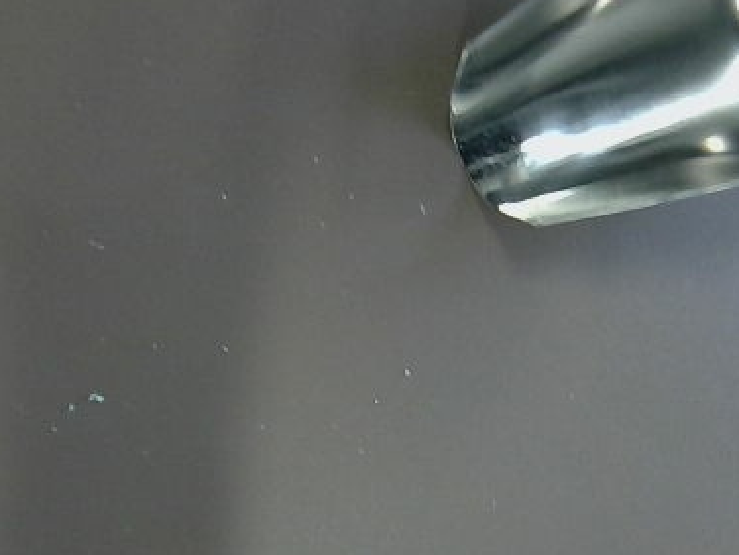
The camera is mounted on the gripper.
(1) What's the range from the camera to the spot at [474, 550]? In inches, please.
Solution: 13.9 inches
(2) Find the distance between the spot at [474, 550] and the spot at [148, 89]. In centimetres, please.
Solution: 21.7 centimetres
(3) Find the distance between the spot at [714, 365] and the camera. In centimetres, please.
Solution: 35.2 centimetres
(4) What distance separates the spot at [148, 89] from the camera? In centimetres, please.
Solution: 35.1 centimetres
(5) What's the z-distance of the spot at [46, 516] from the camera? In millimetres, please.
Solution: 351 millimetres
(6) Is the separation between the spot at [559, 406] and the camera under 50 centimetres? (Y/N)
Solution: Y
